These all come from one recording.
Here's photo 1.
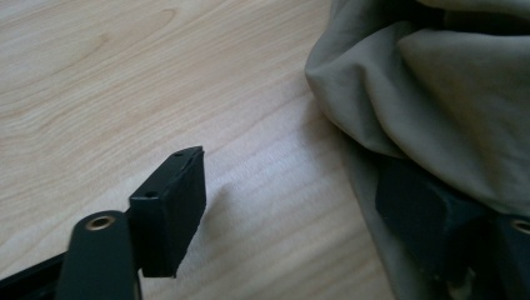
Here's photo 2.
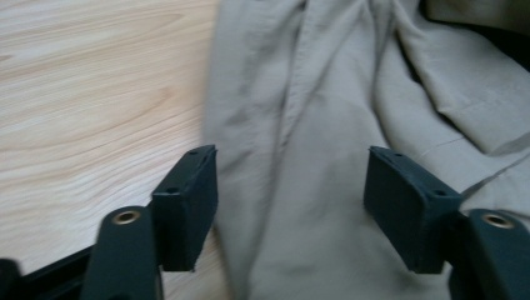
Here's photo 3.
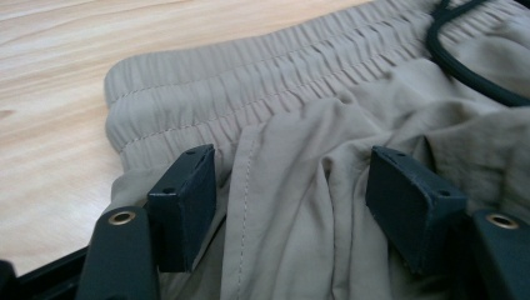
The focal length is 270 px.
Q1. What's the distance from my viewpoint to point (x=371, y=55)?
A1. 15.0 cm

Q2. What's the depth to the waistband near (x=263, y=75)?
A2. 13.0 cm

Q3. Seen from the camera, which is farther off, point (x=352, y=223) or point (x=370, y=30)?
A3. point (x=370, y=30)

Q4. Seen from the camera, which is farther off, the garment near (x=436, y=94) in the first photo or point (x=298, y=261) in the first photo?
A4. point (x=298, y=261) in the first photo

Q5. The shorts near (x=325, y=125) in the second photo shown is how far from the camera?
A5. 12.5 cm

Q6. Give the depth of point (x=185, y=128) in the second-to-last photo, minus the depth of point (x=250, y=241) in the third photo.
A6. 5.1 cm

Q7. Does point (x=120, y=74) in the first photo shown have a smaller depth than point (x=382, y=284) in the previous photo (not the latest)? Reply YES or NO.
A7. NO

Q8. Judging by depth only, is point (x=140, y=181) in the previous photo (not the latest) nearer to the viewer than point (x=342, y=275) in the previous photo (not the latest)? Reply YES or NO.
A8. NO

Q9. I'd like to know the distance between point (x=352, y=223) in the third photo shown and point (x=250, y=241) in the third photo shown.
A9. 3.4 cm

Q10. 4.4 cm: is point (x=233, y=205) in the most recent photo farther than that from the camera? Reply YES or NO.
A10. YES

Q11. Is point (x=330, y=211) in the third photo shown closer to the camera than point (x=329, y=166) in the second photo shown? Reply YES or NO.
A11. YES

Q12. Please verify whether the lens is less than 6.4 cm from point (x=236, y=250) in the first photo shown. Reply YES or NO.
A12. NO

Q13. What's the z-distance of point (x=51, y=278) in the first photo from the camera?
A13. 6.1 cm

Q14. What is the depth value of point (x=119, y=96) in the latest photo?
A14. 11.1 cm

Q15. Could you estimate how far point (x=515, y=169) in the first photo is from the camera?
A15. 6.0 cm

